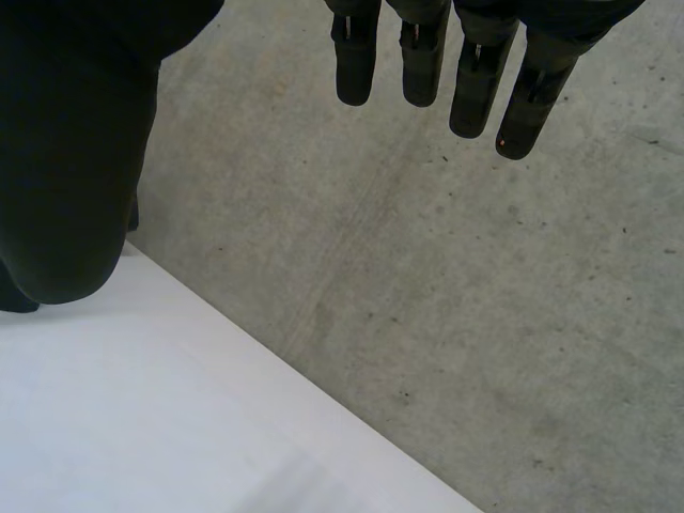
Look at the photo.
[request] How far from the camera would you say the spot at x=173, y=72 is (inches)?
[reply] 33.5in, roughly.
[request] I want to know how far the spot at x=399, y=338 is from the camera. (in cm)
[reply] Estimated at 66.7cm.
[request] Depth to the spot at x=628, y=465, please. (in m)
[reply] Approximately 0.552m.
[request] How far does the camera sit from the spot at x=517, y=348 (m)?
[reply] About 0.606m.
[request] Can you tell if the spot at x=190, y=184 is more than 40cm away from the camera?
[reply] yep
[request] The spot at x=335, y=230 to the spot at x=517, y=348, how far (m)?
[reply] Just about 0.336m.
